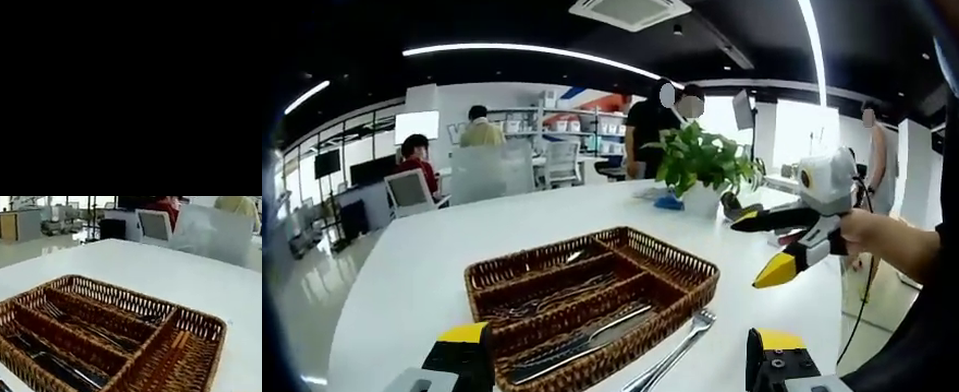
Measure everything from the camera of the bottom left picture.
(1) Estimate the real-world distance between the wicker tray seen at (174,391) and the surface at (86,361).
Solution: 13.2 cm
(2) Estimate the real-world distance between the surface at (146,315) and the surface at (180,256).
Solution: 62.2 cm
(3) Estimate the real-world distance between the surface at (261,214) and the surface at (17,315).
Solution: 469.0 cm
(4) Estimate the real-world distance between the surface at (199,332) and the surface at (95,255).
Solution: 58.8 cm
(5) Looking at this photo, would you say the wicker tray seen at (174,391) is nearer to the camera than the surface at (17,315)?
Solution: Yes
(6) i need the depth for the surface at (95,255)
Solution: The surface at (95,255) sits about 85.0 cm away.
